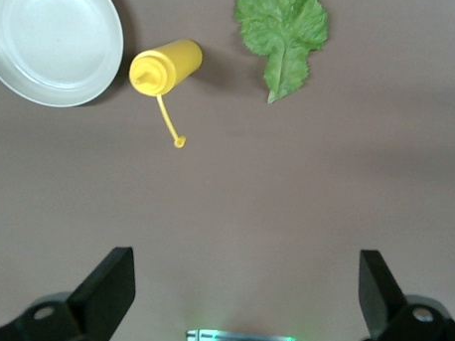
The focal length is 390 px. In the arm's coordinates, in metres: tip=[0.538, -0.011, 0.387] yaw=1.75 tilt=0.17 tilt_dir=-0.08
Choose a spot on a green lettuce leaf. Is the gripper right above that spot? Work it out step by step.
Green lettuce leaf: at (280, 15)
Where the gripper would land: (276, 85)
Gap right in the picture ≈ 0.006 m
Gap up in the picture ≈ 0.092 m
Picture right, in the arm's axes = (cos(yaw), sin(yaw)) = (cos(1.75), sin(1.75)) = (-0.178, 0.984)
Picture up, in the arm's axes = (-sin(yaw), cos(yaw)) = (-0.984, -0.178)
Move = gap right * picture right + gap up * picture up = 0.006 * (-0.178, 0.984) + 0.092 * (-0.984, -0.178) = (-0.092, -0.010) m
Target = tip + move = (0.538, -0.011) + (-0.092, -0.010) = (0.446, -0.021) m
Distance to move = sqrt((-0.092)^2 + (-0.010)^2) = 0.093 m
Lined up (within 0.02 m)? 0.093 >= 0.02, so no
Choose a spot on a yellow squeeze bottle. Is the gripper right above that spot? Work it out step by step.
Yellow squeeze bottle: at (159, 68)
Where the gripper would land: (276, 85)
Gap right in the picture ≈ -0.118 m
Gap up in the picture ≈ 0.044 m
Picture right, in the arm's axes = (cos(yaw), sin(yaw)) = (cos(1.75), sin(1.75)) = (-0.178, 0.984)
Picture up, in the arm's axes = (-sin(yaw), cos(yaw)) = (-0.984, -0.178)
Move = gap right * picture right + gap up * picture up = -0.118 * (-0.178, 0.984) + 0.044 * (-0.984, -0.178) = (-0.022, -0.124) m
Target = tip + move = (0.538, -0.011) + (-0.022, -0.124) = (0.516, -0.135) m
Distance to move = sqrt((-0.022)^2 + (-0.124)^2) = 0.126 m
Lined up (within 0.02 m)? 0.126 >= 0.02, so no
